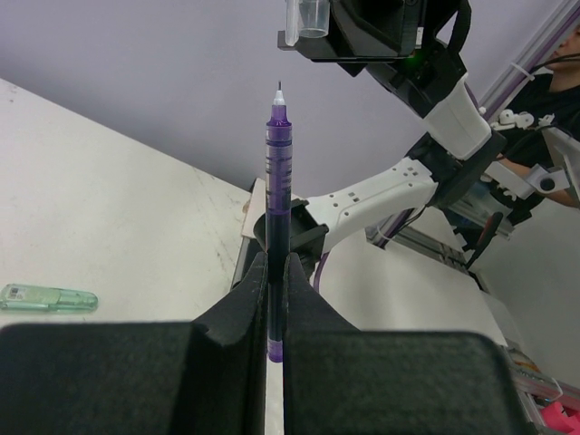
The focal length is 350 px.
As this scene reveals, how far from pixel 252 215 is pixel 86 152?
0.29m

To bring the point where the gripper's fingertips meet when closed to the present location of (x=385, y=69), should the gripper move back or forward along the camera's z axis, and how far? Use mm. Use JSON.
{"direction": "forward", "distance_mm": 152}

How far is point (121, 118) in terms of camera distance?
68.0 cm

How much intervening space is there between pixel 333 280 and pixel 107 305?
1.180 feet

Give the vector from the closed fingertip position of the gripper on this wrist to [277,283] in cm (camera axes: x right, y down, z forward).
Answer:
(0.2, -0.4, -3.1)

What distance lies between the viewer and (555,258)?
7.366ft

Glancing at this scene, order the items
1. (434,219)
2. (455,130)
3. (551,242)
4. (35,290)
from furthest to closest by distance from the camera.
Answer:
(551,242), (434,219), (455,130), (35,290)

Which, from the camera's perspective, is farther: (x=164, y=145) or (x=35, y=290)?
(x=164, y=145)

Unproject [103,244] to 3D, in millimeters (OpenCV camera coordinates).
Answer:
(-249, 31, 455)

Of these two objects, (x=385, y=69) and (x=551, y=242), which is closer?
(x=385, y=69)

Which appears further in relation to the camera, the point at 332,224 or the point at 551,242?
the point at 551,242

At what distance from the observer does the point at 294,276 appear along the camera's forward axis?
0.12 m

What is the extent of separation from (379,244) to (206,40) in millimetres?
534

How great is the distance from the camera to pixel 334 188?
0.76 meters

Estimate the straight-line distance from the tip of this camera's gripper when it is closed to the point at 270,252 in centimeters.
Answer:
1.4

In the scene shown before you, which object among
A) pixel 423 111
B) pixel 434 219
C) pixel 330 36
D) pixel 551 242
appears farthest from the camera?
pixel 551 242

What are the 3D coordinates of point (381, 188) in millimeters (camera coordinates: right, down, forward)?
(116, -42, 474)

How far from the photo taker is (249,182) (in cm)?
75.8

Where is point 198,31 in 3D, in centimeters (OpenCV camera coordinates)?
(-16.5, -32.3, 59.8)

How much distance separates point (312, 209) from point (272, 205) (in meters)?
0.32

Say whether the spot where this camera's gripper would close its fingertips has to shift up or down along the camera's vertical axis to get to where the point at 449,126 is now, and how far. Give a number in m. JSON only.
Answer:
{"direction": "up", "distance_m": 0.131}

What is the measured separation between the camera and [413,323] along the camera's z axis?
644 millimetres

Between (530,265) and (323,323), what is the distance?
2.83 m

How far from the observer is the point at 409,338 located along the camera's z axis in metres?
0.03

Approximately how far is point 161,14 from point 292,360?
0.69 m

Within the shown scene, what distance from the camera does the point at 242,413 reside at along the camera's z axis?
0.06 m

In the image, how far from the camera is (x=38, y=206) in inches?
17.68
